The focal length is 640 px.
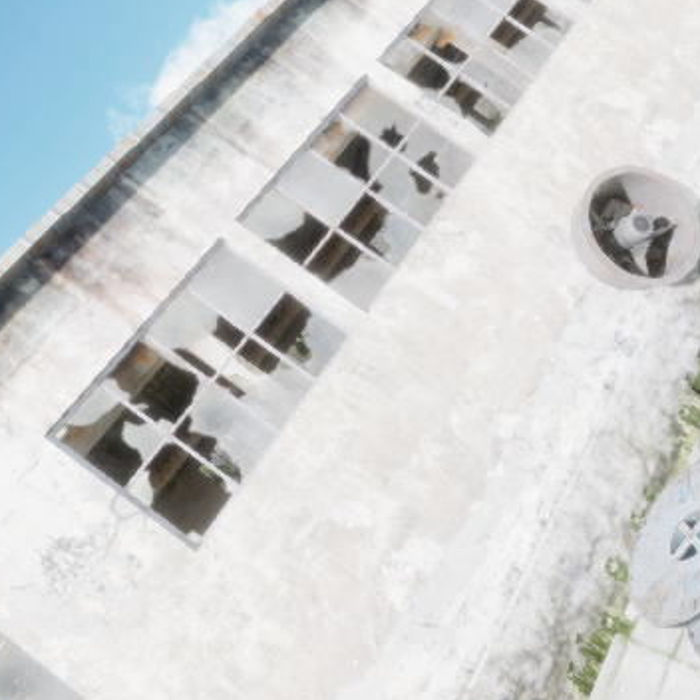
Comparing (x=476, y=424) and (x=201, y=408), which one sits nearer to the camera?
(x=476, y=424)

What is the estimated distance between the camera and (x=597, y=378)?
1040cm

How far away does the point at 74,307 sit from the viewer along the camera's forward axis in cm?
973

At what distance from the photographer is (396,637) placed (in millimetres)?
9382

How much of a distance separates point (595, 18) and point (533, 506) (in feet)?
31.4

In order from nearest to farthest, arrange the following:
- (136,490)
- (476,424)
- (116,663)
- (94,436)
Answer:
(116,663) < (476,424) < (94,436) < (136,490)

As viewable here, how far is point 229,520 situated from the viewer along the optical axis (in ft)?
31.0

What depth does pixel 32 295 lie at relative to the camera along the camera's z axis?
9.70m

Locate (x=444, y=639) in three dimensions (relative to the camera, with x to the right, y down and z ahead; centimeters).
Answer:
(134, 386, 944)

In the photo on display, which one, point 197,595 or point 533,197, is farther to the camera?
point 533,197

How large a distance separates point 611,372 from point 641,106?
544cm

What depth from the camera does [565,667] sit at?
9.54m

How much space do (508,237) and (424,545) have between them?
16.7 ft

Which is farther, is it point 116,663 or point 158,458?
point 158,458

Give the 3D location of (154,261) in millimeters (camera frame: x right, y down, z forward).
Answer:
(-3014, -1442, 9983)

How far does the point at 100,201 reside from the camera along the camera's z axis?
10.1 meters

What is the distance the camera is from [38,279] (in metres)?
9.75

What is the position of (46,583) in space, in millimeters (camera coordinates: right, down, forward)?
(-3854, 2879, 9067)

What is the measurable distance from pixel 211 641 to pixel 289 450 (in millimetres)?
2524

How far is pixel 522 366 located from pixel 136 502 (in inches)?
238

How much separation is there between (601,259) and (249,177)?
5.99 meters

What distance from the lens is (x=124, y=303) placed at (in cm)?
983

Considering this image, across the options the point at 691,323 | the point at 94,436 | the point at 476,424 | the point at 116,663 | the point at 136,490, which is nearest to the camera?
the point at 116,663
